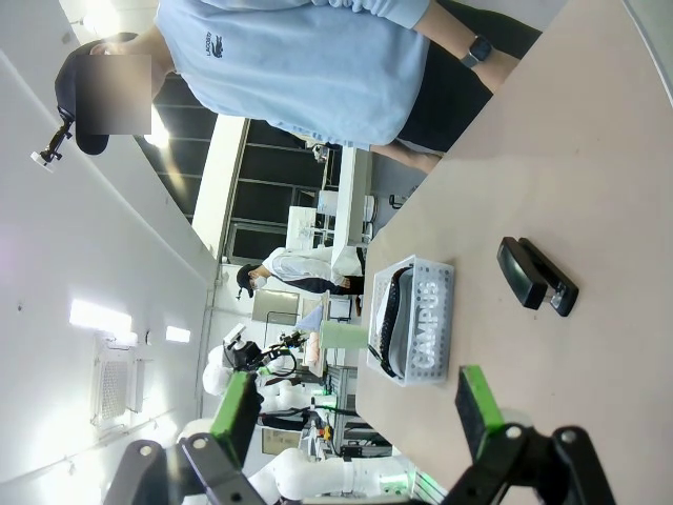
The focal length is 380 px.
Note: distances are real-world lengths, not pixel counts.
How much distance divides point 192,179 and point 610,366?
6.39 meters

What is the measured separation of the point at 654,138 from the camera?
218 mm

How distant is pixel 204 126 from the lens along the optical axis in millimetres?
5999

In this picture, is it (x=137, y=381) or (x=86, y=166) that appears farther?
(x=137, y=381)

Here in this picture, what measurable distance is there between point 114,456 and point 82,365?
0.89m

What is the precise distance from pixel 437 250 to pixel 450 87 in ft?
1.08

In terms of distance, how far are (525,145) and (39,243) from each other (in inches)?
97.02

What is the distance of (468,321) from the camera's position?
0.54 m

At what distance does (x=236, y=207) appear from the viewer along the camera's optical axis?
19.346ft

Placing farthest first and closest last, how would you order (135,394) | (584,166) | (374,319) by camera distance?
1. (135,394)
2. (374,319)
3. (584,166)

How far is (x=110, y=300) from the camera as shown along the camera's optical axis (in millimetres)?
2733

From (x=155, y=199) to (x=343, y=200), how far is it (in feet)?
7.05

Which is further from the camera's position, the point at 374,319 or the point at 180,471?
the point at 374,319

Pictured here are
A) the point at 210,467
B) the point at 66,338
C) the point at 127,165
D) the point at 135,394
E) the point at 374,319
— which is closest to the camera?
the point at 210,467

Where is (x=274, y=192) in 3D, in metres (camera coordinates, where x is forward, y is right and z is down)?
(6.030, -0.998, -1.119)

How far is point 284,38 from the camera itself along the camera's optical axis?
1.912 feet

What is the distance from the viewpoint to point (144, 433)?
323.1 centimetres

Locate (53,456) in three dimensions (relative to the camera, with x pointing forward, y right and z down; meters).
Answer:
(1.767, -1.872, 1.283)

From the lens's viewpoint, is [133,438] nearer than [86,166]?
No

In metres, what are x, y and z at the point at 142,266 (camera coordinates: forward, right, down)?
(3.290, -1.838, 0.050)

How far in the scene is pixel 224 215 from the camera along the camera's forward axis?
18.805ft

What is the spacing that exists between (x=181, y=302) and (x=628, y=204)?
4714 mm

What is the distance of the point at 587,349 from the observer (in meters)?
0.29
